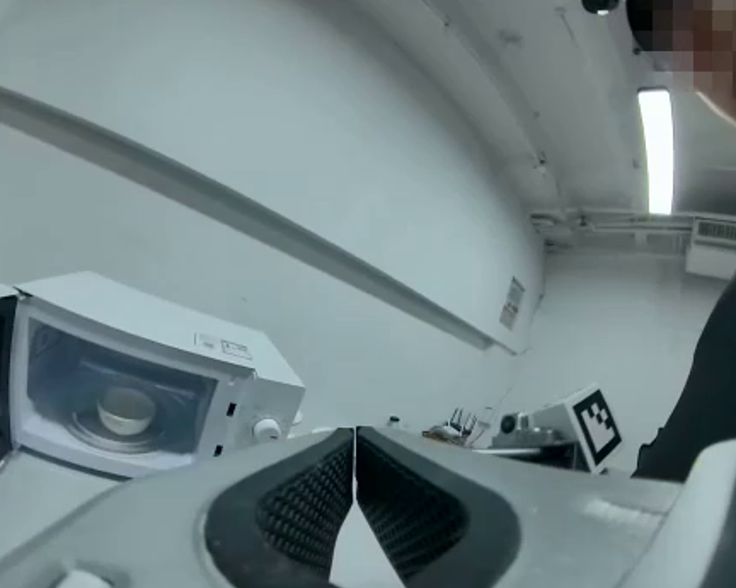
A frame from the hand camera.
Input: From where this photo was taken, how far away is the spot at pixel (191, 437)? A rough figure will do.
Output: About 0.4 m.
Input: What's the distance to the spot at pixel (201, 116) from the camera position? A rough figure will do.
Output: About 1.0 m.
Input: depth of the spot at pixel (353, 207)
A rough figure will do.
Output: About 1.6 m.
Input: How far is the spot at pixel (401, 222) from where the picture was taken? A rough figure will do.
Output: About 1.8 m.
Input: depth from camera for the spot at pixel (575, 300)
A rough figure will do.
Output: About 2.8 m.
